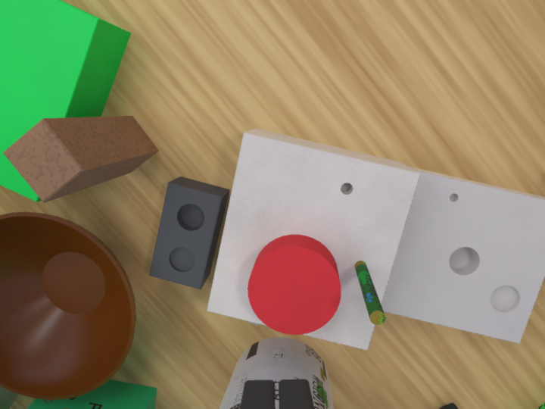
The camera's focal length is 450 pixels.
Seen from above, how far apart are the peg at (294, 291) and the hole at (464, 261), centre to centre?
About 100 millimetres
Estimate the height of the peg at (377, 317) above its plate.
About 61 millimetres
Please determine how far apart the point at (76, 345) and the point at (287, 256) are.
About 178 millimetres
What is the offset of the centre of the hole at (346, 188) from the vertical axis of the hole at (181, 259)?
About 109 millimetres
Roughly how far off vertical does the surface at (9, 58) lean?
About 90°
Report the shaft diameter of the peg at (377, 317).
About 6 millimetres
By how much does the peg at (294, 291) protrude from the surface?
About 23 millimetres
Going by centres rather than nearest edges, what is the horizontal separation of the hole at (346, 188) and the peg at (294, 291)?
About 55 millimetres
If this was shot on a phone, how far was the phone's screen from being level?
About 13°
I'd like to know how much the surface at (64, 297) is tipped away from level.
About 0°
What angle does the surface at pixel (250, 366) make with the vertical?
About 3°
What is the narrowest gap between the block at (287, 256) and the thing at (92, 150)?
About 58 millimetres
